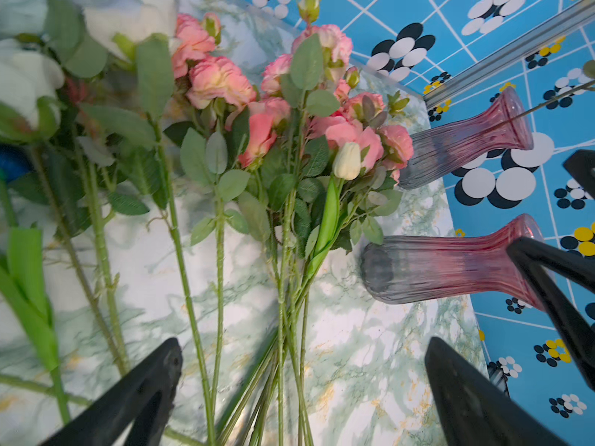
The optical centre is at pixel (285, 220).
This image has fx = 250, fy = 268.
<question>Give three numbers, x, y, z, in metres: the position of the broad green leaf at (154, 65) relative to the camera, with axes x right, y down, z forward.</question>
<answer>(-0.119, -0.111, 0.204)</answer>
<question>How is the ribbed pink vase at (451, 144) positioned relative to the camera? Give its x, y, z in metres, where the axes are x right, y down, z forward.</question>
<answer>(0.273, -0.108, 0.447)</answer>
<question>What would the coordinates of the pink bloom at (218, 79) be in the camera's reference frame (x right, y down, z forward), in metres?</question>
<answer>(-0.084, -0.127, 0.259)</answer>
